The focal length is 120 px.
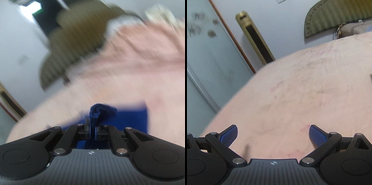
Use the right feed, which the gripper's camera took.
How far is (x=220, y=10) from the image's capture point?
1075 millimetres

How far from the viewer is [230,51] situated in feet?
3.839

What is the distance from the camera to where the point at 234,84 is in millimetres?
1078

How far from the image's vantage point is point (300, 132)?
0.517 ft

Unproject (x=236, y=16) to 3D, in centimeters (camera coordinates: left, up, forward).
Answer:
(39.8, 73.4, 91.3)

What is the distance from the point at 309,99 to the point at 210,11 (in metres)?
1.505

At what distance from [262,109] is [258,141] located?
9.2cm

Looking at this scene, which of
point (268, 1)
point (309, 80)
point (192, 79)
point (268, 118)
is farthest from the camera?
point (268, 1)

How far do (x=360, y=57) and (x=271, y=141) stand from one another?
284 millimetres

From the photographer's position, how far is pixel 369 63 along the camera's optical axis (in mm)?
201

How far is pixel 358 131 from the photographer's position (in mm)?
112

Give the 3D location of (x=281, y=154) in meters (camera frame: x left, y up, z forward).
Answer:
(-0.003, -0.081, 0.140)

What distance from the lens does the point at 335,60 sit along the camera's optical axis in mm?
292

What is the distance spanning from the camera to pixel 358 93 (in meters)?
0.160

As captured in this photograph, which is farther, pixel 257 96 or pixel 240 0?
pixel 240 0

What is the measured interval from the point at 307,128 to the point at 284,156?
0.050m

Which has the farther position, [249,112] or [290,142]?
[249,112]

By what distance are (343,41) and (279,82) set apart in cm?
33.2

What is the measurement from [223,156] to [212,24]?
1390 millimetres

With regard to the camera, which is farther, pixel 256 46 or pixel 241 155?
pixel 256 46

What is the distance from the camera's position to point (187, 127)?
21.17 inches

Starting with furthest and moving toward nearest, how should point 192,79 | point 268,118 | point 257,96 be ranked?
point 192,79
point 257,96
point 268,118

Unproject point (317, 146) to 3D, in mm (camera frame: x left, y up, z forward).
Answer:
(-46, -64, 125)
